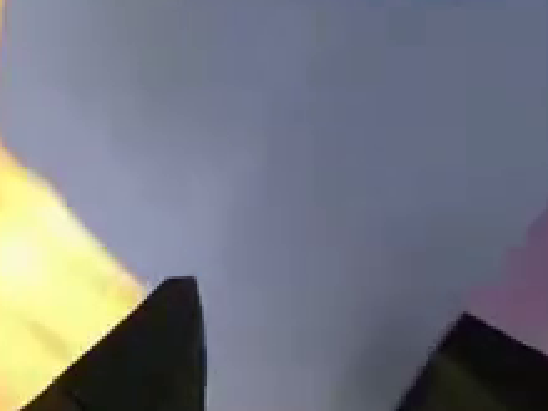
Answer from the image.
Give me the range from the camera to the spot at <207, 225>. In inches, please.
9.0
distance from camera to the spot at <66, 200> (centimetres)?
28.1
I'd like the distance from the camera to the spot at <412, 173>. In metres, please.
0.177
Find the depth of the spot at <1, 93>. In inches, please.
11.4
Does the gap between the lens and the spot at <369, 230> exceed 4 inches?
Yep
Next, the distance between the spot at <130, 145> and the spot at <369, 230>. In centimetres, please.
8.9
